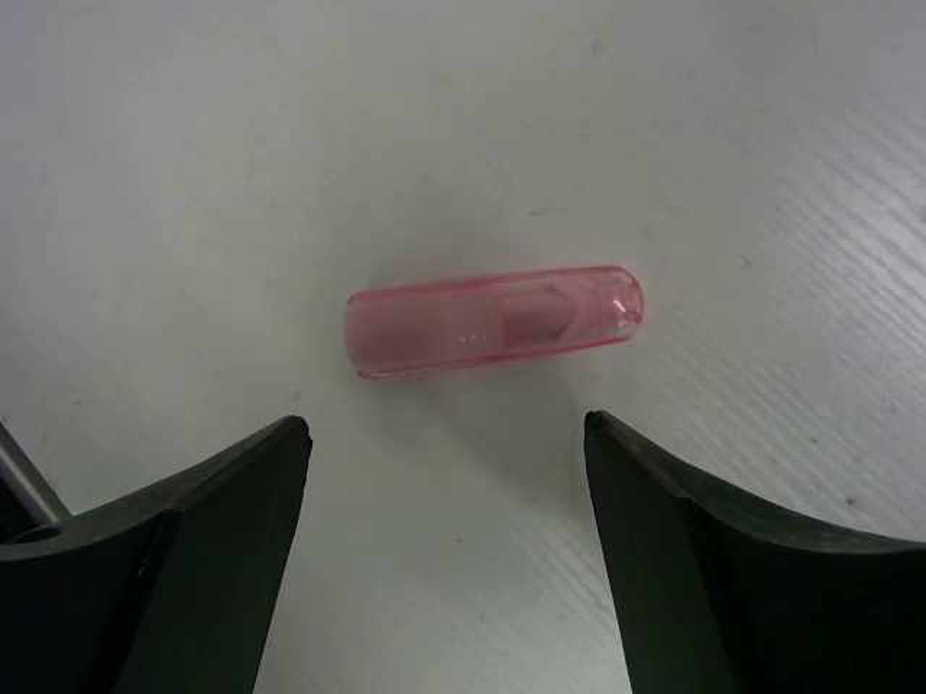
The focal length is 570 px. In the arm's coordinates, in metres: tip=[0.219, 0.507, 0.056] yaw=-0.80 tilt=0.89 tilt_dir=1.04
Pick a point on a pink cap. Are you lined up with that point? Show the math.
Pink cap: pixel (478, 321)
Going straight down, the gripper lands at: (472, 413)
Error right in the image ≈ 0.005 m
Error up in the image ≈ 0.027 m
Image right, in the arm's axes = (cos(yaw), sin(yaw)) = (cos(-0.80), sin(-0.80)) = (0.697, -0.717)
Image up, in the arm's axes = (-sin(yaw), cos(yaw)) = (0.717, 0.697)
Move = error right × image right + error up × image up = 0.005 × (0.697, -0.717) + 0.027 × (0.717, 0.697) = (0.023, 0.015) m
Target = tip + move = (0.219, 0.507) + (0.023, 0.015) = (0.242, 0.522) m
Distance to move = √(0.023² + 0.015²) = 0.027 m
Lined up (within 0.02 m)? 0.027 ≥ 0.02, so no
